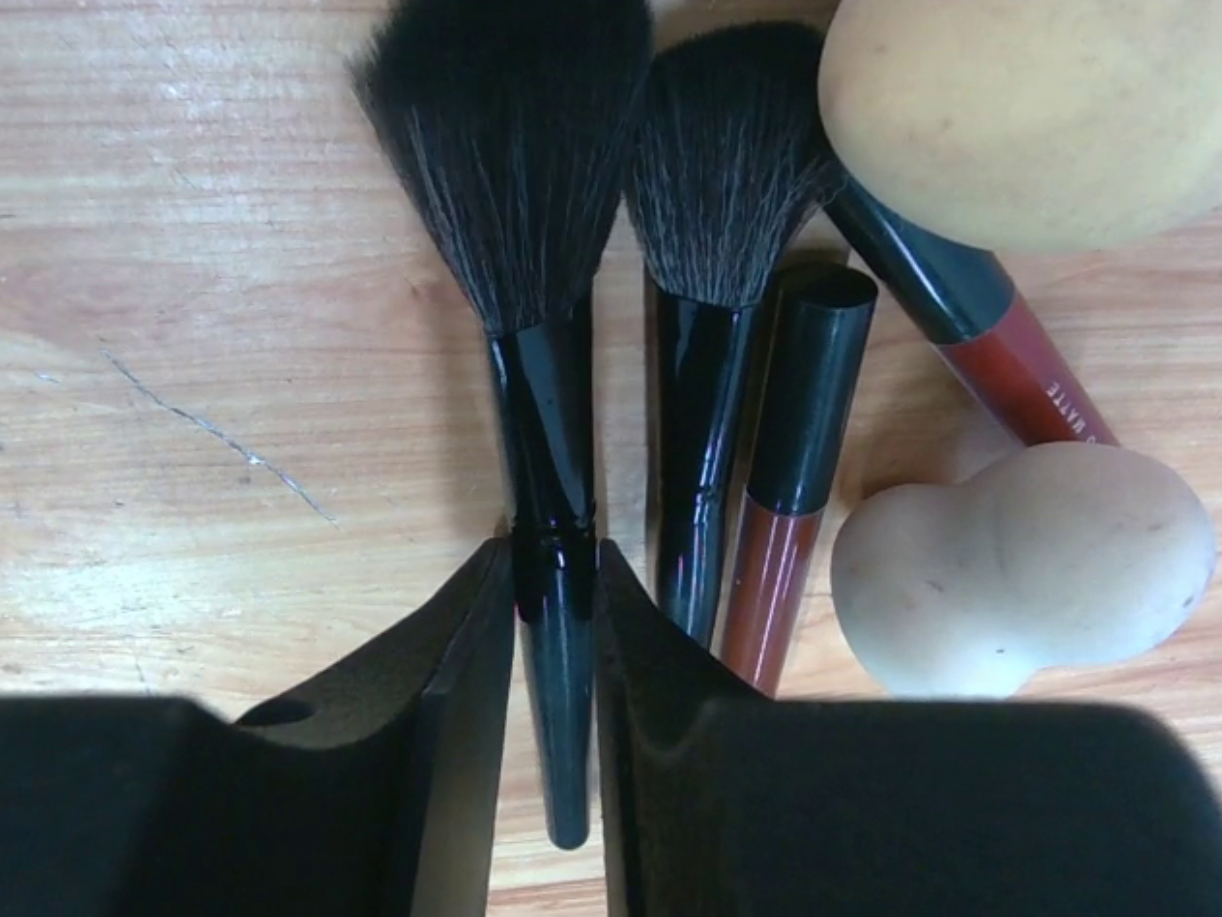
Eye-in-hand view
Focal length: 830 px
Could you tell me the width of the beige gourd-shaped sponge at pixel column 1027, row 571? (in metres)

0.031 metres or so.

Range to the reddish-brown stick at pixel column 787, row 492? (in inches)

Approximately 5.1 inches.

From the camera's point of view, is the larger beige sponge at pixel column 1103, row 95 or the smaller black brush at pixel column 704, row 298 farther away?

My answer is the smaller black brush.

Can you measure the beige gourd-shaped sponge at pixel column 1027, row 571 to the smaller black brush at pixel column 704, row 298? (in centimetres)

Looks like 6.0 centimetres.

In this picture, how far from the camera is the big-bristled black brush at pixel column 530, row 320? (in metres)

About 0.108 metres from the camera.

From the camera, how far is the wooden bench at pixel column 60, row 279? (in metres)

I'd estimate 0.109 metres.

